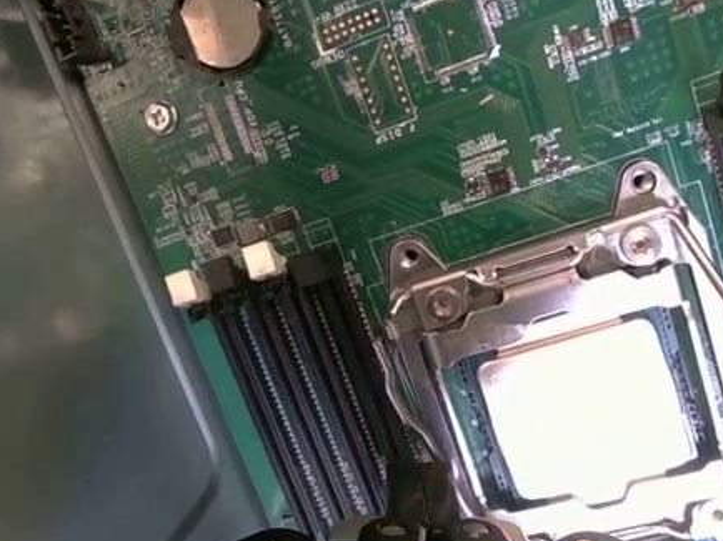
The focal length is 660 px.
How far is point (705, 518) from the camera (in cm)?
16.0
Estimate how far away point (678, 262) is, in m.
0.147
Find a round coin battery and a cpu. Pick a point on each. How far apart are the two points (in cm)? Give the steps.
Round coin battery: at (222, 24), depth ≈ 15.1 cm
Cpu: at (595, 406), depth ≈ 15.6 cm
Offset in the image plane ≈ 12.5 cm
Depth offset = 15.6 - 15.1 = 0.5 cm
Distance = √(offset in the image plane² + depth offset²) = √(12.5² + 0.5²) = 12.5 cm
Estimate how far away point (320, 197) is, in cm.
16.2
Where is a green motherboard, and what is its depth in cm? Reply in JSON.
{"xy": [339, 124], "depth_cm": 15.7}
